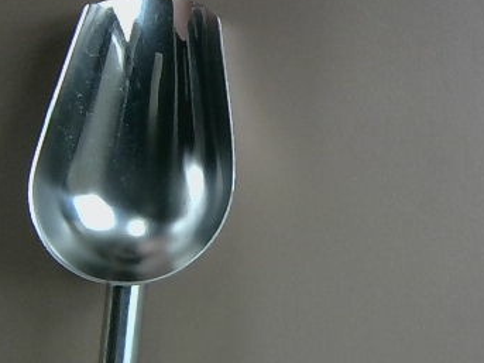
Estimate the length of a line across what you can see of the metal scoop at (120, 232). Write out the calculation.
Real size ≈ 8.6 cm
Edge pixels: (28, 205), (199, 256)
Size in the image = √((199 - 28)² + (256 - 205)²) = 178 px
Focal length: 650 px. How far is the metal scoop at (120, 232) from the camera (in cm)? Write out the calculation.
Depth = focal length · real size / size in the image = 650 · 8.6 / 178 = 31.4 cm
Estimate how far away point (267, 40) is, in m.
0.355
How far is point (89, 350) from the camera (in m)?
0.357
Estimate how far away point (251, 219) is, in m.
0.356
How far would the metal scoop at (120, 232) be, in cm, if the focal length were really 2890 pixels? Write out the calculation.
Depth = focal length · real size / size in the image = 2890 · 8.6 / 178 = 139.6 cm
